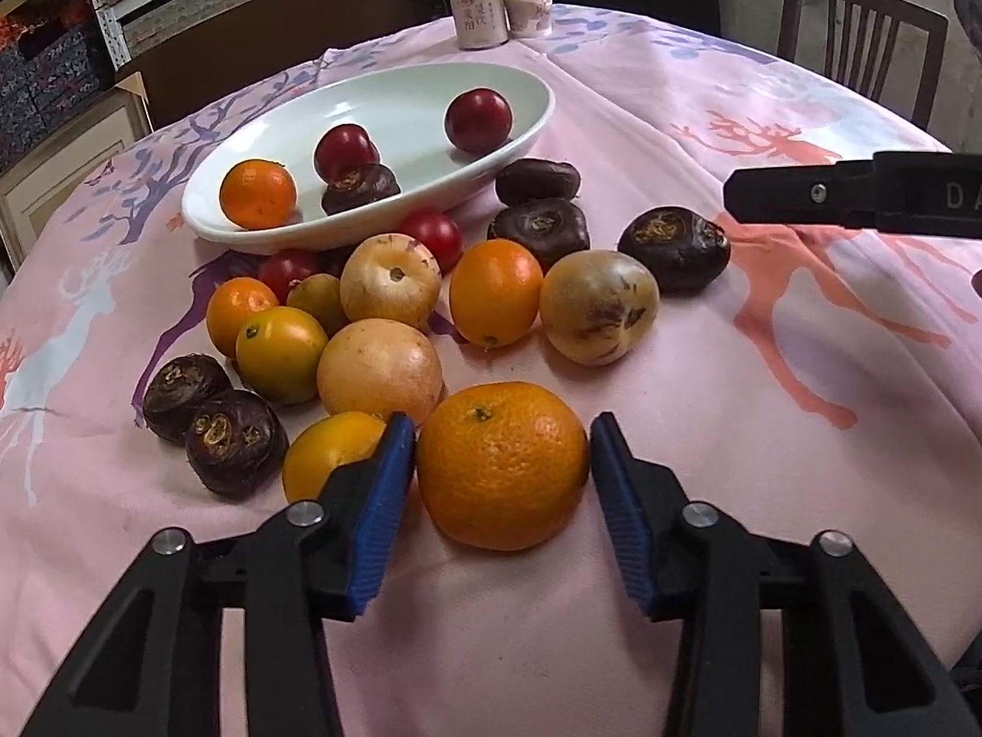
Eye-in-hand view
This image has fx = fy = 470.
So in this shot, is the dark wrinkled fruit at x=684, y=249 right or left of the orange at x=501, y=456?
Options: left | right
right
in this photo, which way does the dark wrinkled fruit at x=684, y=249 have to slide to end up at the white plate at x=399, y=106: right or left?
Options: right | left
left
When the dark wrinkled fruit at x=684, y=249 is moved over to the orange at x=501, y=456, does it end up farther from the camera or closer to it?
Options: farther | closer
closer
